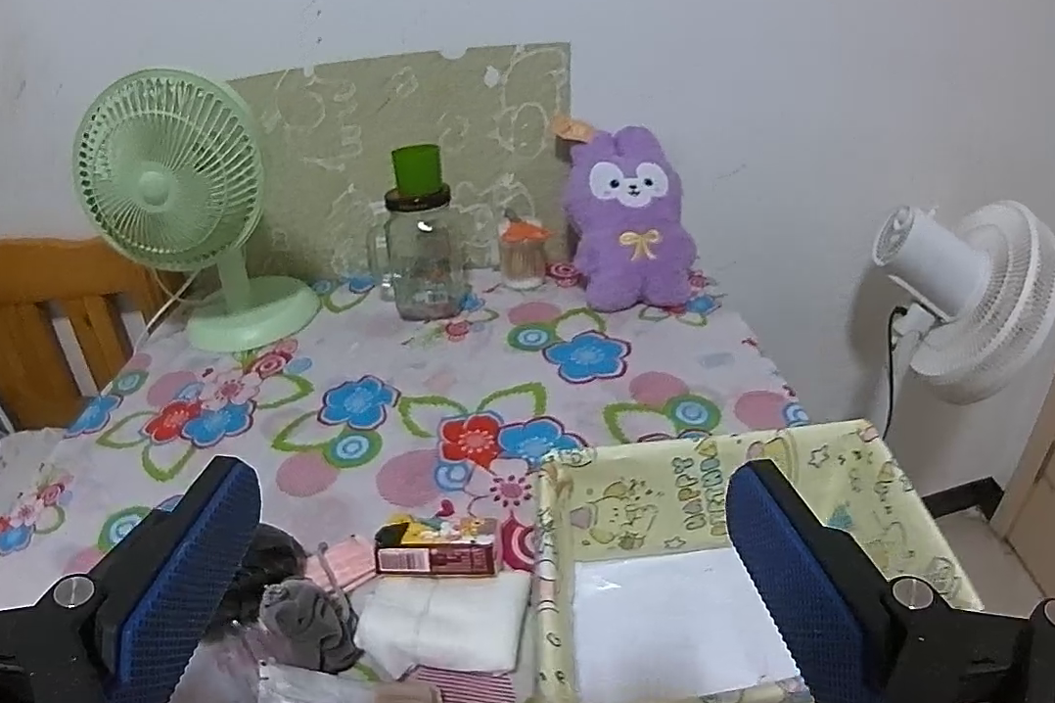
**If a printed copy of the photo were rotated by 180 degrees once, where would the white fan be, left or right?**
left

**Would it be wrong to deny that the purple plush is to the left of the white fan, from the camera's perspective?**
yes

